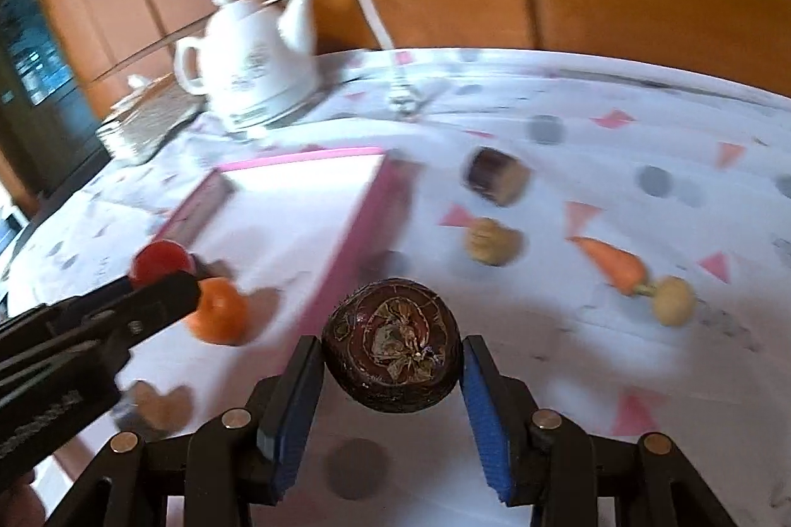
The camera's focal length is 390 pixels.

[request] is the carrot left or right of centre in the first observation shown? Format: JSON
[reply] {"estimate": "right"}
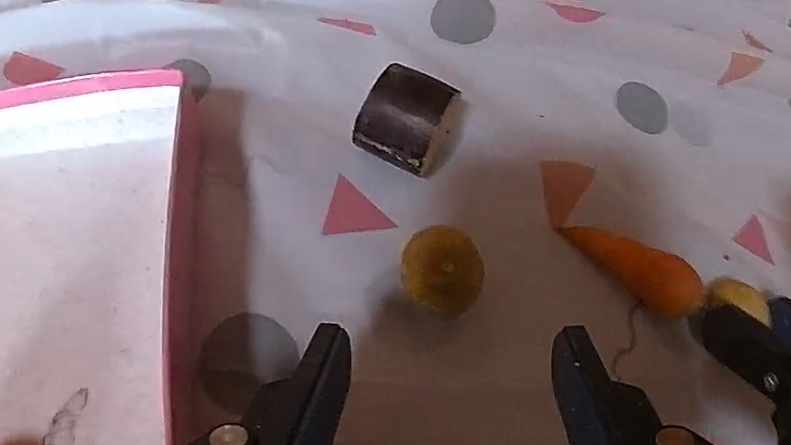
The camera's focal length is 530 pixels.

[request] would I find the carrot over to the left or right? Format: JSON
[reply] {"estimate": "right"}
